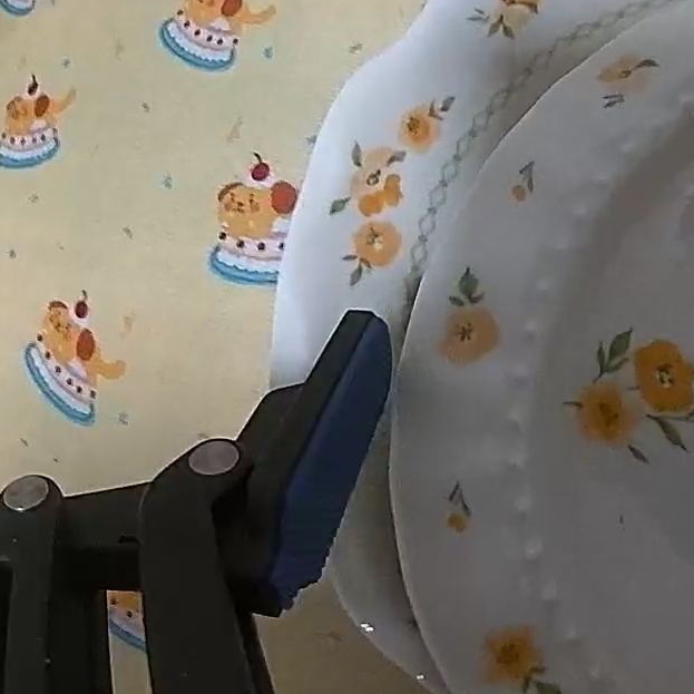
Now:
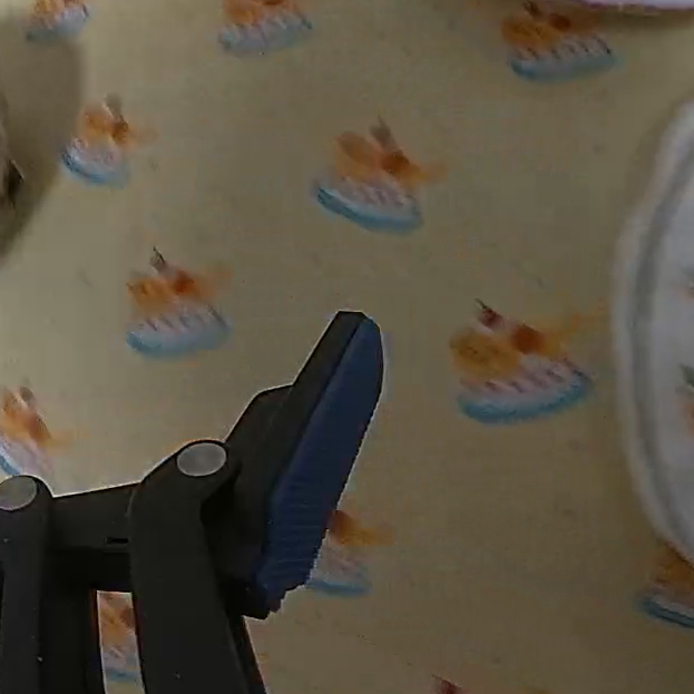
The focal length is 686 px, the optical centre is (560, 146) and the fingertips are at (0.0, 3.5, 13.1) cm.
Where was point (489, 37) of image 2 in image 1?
out of view
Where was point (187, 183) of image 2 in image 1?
[72, 18]
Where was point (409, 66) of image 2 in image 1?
out of view
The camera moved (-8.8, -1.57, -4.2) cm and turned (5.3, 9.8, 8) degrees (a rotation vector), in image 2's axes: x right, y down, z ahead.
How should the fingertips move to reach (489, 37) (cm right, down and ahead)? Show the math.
Same point in image 1: out of view, so can't triangulate
Depth ≈ 25.0 cm
Right of the camera = (x - centre x) · depth / focal length = (489 - 560) · 25.0 / 686 = -2.6 cm
Down from the camera = (y - centre y) · depth / focal length = (37 - 146) · 25.0 / 686 = -4.0 cm
Offset = (right, down, depth) - fingertips = (-2.6, -4.0, 25.0) - (0.0, 3.5, 13.1) = (-2.6, -7.5, 11.9) cm
Between the fingers? no
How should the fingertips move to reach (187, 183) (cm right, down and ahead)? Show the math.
Same point in image 1: (72, 18)
Lens distortion: too large to triangulate
Depth ≈ 21.6 cm
Right of the camera ≈ -13.2 cm
Down from the camera ≈ 1.3 cm
Offset = (right, down, depth) - fingertips = (-13.2, 1.3, 21.6) - (0.0, 3.5, 13.1) = (-13.2, -2.2, 8.5) cm
Between the fingers? no
